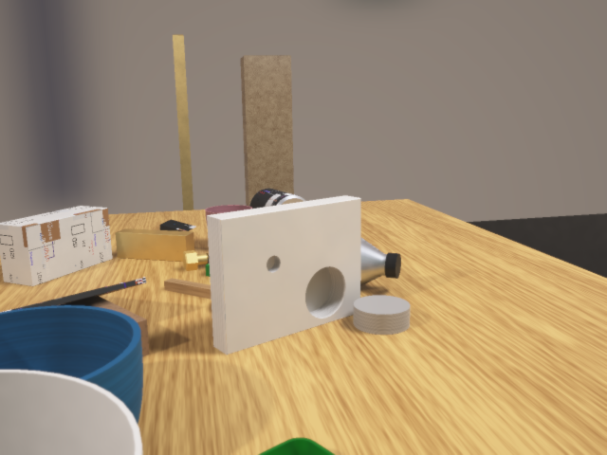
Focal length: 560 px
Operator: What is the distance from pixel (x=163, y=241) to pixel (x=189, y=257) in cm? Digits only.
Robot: 8
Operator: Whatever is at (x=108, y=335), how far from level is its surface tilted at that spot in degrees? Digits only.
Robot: 89
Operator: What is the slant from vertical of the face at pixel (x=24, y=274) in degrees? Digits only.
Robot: 0
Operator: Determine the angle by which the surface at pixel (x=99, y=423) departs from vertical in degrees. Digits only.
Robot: 0
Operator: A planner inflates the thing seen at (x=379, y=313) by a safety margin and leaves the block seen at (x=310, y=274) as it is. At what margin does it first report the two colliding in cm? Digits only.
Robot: 1
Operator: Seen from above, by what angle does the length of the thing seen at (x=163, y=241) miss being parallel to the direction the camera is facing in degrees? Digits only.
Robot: 75
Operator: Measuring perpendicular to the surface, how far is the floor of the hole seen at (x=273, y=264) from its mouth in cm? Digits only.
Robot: 1
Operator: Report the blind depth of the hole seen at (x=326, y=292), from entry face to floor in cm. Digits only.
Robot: 2
